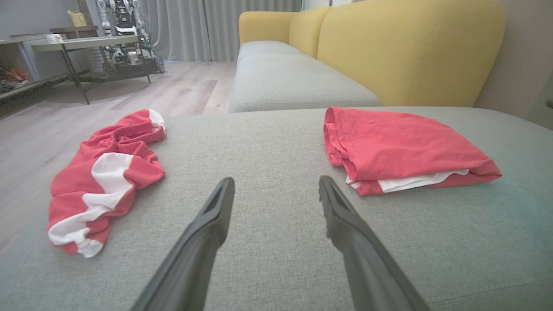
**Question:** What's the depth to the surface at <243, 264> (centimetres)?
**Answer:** 21.9 centimetres or so.

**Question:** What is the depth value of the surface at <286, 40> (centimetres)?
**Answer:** It's about 258.0 centimetres away.

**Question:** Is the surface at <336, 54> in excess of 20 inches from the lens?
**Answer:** yes

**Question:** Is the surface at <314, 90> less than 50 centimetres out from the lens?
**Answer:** no

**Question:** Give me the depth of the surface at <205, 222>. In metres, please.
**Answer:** Roughly 0.078 metres from the viewpoint.

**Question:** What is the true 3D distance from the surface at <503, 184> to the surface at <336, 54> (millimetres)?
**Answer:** Somewhere around 1128 millimetres.

